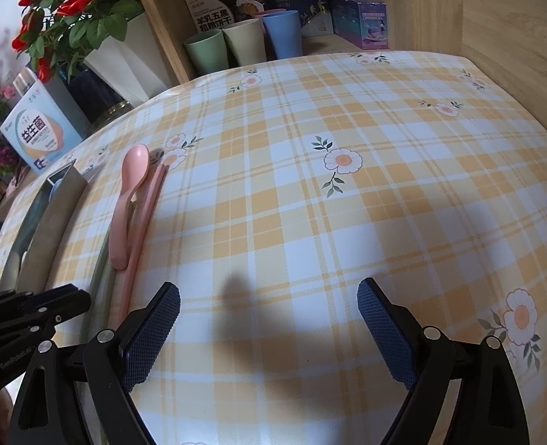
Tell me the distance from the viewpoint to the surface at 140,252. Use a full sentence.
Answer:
Relative to the camera, the surface at 140,252 sits at a depth of 6.9 inches.
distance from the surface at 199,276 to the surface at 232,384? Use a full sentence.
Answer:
The surface at 199,276 and the surface at 232,384 are 2.9 inches apart.
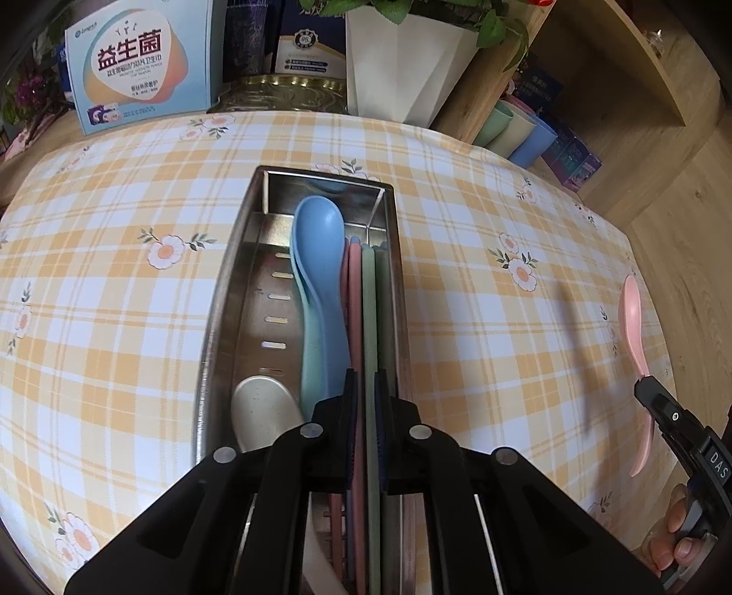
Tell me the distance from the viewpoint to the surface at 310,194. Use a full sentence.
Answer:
Relative to the camera, the surface at 310,194 sits at a depth of 7.4 inches.
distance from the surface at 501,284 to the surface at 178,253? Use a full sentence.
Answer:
The surface at 501,284 and the surface at 178,253 are 10.4 inches apart.
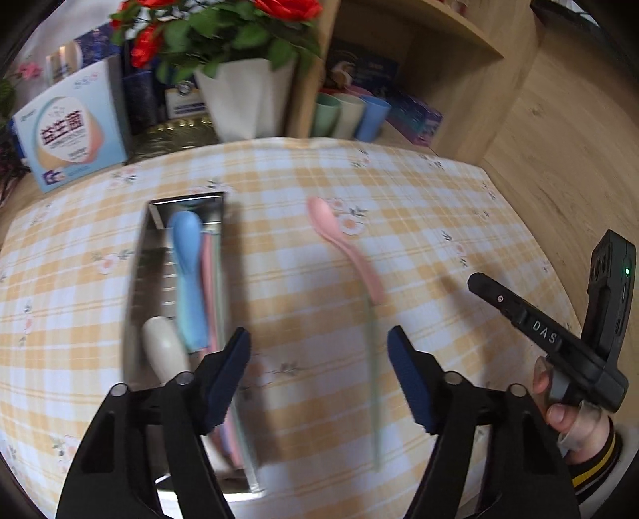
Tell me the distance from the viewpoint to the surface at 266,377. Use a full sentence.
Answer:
Relative to the camera, the surface at 266,377 sits at a depth of 7.6 inches.
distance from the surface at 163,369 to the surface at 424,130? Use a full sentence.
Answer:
The surface at 163,369 and the surface at 424,130 are 28.8 inches apart.
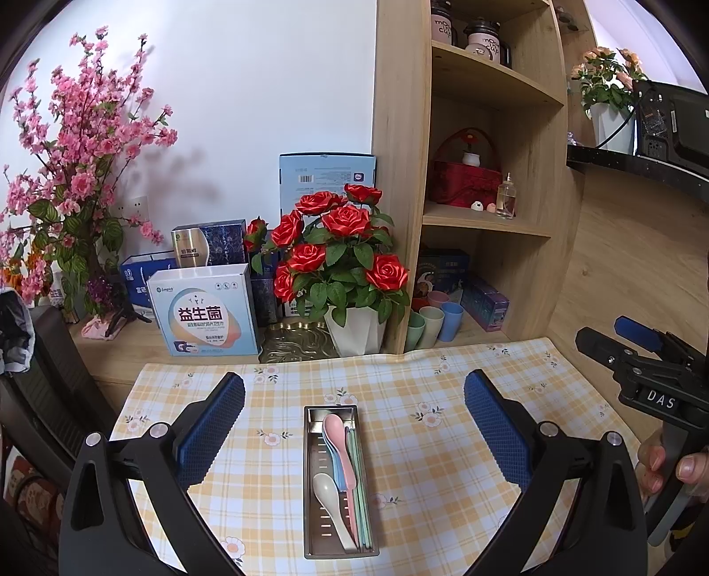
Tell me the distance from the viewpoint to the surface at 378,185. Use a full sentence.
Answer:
Relative to the camera, the surface at 378,185 sits at a depth of 28.4 inches.
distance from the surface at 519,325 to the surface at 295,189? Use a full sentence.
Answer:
The surface at 519,325 and the surface at 295,189 are 31.1 inches apart.
